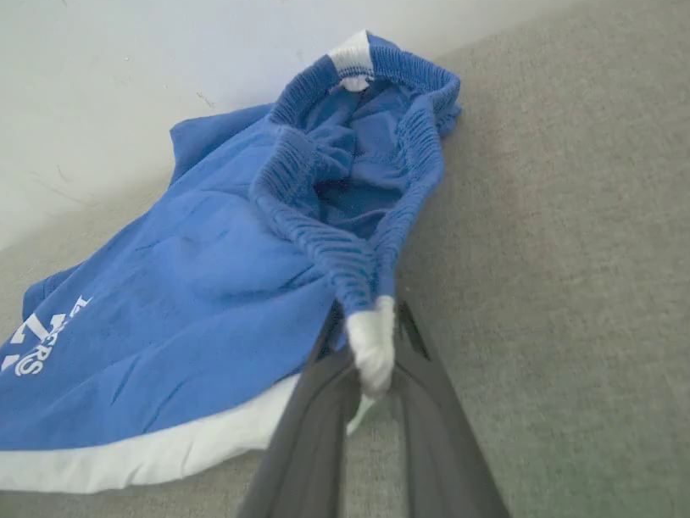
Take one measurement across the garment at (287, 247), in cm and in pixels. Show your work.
True size ~ 24.6 cm
Edge pixels: (64, 490), (449, 72)
Size in the image = sqrt((449 - 64)**2 + (490 - 72)**2) = 568 px
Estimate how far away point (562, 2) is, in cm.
32.8
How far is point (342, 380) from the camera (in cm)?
7.2
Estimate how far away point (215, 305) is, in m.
0.17
